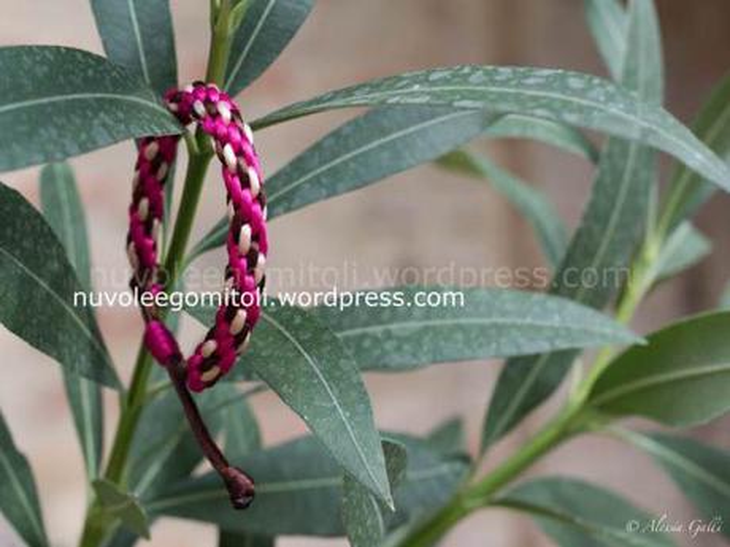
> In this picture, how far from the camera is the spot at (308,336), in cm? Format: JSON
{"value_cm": 32.0}
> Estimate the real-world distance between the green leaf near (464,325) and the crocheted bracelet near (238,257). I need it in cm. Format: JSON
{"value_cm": 7.6}
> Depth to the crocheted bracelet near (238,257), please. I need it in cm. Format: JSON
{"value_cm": 30.8}
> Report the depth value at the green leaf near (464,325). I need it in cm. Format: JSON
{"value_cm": 36.2}
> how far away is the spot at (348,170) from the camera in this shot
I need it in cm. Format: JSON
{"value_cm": 37.5}
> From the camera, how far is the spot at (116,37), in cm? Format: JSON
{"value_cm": 34.8}
